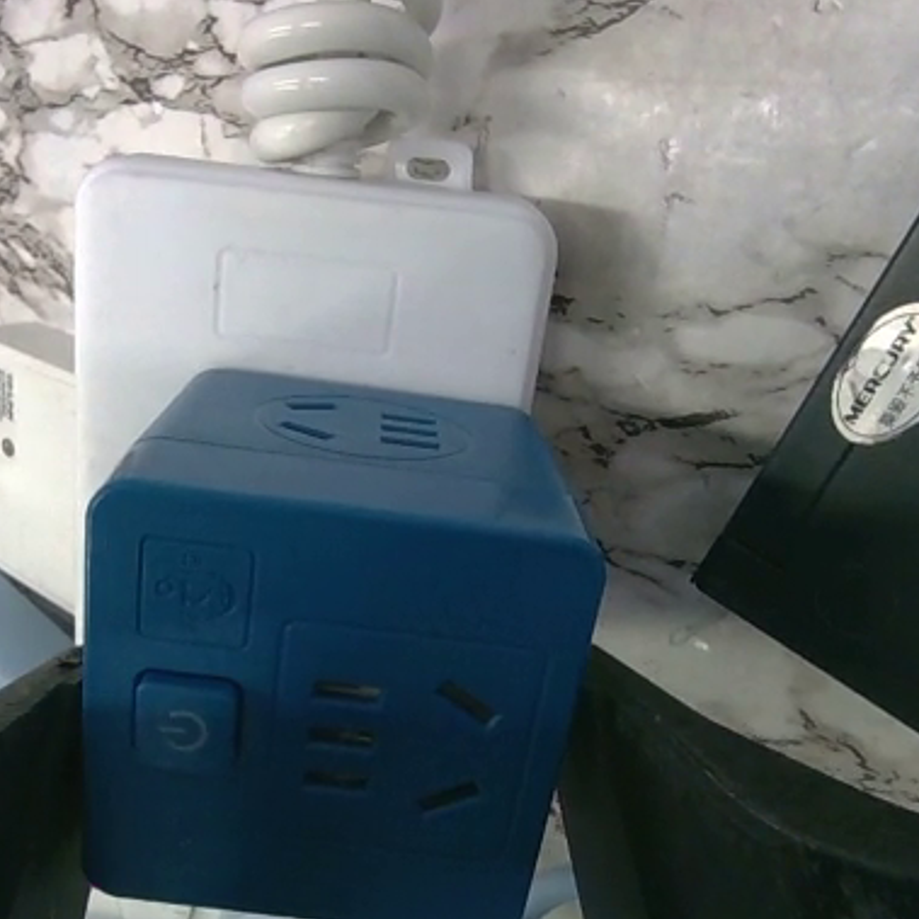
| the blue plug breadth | 5.8cm |
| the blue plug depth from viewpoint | 10.8cm |
